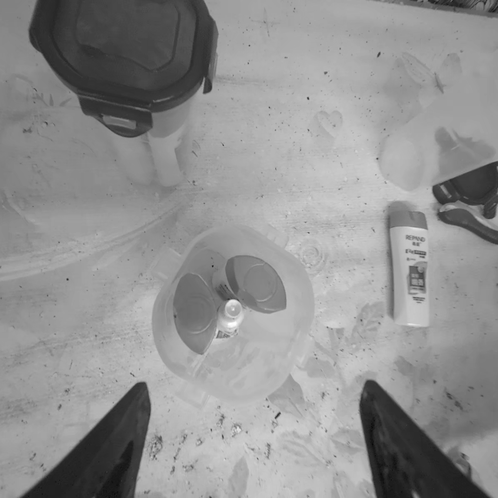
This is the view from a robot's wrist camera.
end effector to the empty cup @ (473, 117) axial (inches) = 7.3
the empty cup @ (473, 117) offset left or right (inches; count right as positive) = 7.0
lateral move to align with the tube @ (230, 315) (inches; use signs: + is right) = -0.7
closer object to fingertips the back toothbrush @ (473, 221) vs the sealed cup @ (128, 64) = sealed cup
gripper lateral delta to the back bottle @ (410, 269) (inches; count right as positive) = 6.4
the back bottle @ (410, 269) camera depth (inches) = 11.8
